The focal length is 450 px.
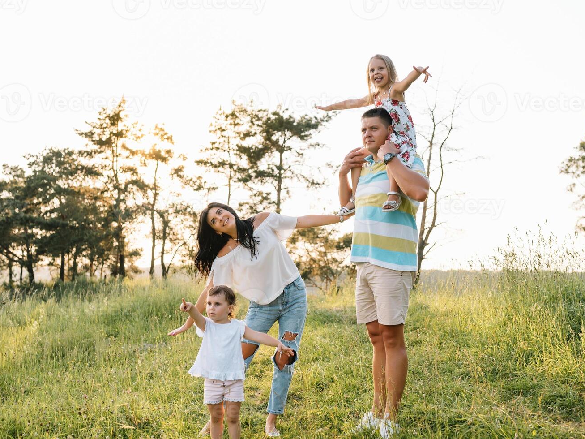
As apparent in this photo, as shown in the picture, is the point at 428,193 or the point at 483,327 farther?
the point at 483,327

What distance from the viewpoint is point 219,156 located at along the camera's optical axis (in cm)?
2330

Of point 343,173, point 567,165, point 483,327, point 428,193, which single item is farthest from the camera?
point 567,165

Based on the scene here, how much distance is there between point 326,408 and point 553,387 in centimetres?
180

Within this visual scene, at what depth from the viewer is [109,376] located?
497 centimetres

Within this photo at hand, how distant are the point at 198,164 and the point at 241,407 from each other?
20271 millimetres

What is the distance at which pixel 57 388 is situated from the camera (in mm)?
4647

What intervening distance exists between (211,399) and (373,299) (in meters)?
1.30

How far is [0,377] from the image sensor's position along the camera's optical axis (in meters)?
5.28

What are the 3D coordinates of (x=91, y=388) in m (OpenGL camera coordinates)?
(-2.00, -1.68, -4.42)

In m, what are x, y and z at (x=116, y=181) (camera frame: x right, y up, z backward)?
(-10.36, 2.25, -26.19)

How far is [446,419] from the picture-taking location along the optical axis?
3046 millimetres

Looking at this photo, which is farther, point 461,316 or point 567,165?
point 567,165

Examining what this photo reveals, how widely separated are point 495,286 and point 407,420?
302 centimetres

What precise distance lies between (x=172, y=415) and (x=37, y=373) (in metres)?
2.69

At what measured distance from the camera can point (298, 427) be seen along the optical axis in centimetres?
356

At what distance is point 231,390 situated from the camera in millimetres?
3060

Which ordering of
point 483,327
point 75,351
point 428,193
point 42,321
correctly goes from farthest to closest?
point 42,321, point 75,351, point 483,327, point 428,193

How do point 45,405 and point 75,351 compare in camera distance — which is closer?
point 45,405

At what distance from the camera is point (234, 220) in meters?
3.44

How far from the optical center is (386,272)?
9.49 feet

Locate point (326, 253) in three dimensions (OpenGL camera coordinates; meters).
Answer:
(1.74, -1.71, -22.84)

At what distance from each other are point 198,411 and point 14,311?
6069 millimetres
